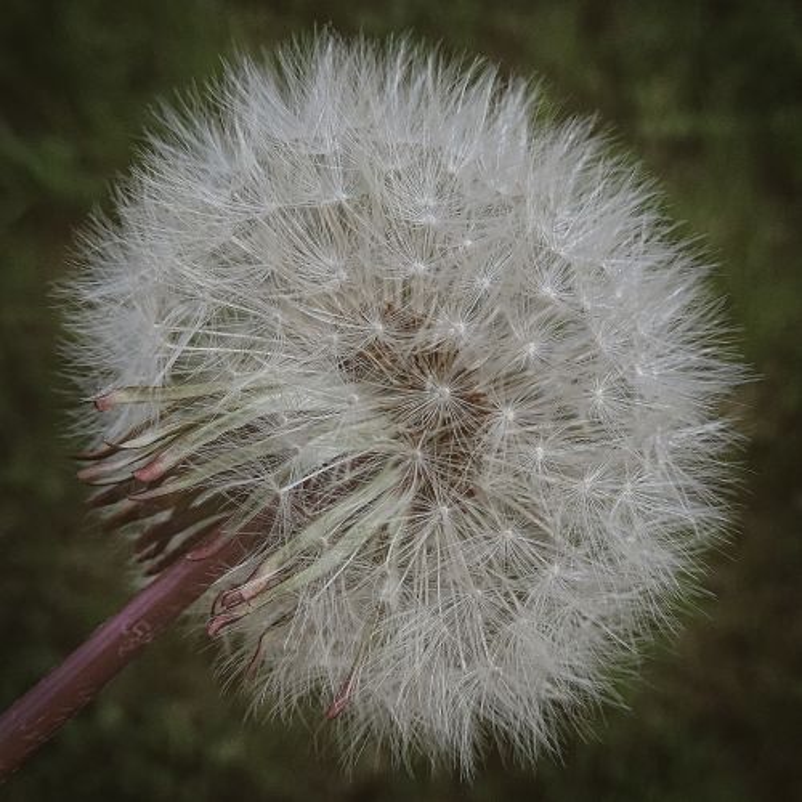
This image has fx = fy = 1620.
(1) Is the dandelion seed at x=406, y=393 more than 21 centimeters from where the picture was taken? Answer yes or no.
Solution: No.
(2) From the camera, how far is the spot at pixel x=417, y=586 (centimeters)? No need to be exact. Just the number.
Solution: 10
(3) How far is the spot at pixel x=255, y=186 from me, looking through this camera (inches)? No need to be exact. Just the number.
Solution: 4
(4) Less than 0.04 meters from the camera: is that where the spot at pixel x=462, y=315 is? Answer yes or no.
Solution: No.
